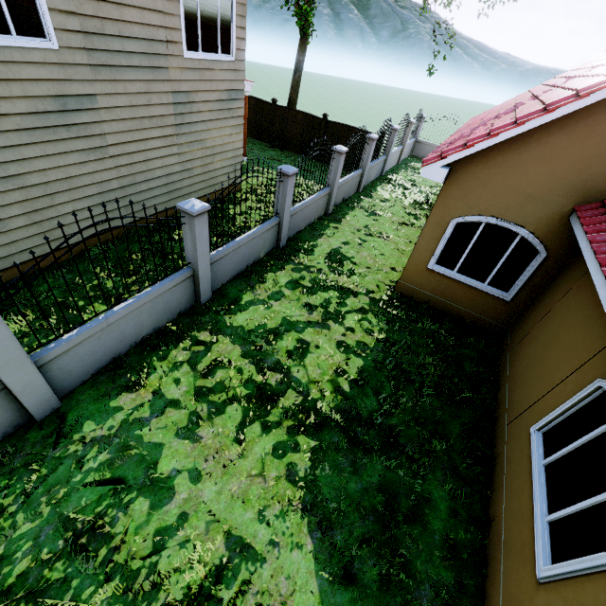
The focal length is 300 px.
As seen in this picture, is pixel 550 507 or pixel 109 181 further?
pixel 109 181

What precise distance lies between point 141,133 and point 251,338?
234 inches

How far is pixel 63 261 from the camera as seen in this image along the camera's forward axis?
724 centimetres

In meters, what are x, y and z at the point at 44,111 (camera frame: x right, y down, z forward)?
(-4.97, -3.68, 5.82)

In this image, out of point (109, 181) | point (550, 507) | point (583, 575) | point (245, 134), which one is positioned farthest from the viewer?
point (245, 134)

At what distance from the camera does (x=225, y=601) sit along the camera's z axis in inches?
138

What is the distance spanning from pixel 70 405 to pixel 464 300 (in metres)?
8.50

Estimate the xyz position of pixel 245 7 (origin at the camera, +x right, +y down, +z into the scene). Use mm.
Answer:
(-1629, -8415, 8617)

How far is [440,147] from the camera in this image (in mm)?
7168

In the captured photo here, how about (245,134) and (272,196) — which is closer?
(272,196)

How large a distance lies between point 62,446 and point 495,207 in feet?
28.8

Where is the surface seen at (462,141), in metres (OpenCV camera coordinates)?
(3.17, -3.21, 6.02)

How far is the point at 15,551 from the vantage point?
3.55 meters

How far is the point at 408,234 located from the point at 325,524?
998 centimetres

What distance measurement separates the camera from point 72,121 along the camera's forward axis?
627 cm

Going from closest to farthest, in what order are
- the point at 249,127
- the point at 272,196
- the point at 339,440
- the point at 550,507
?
1. the point at 550,507
2. the point at 339,440
3. the point at 272,196
4. the point at 249,127

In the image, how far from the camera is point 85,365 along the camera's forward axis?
5062mm

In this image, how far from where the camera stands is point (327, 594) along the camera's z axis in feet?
12.1

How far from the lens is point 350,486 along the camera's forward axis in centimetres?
461

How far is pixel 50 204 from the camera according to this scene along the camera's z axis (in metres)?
6.58

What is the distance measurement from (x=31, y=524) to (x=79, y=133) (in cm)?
704

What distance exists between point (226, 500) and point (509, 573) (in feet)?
12.0

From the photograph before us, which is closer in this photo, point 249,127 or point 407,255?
point 407,255
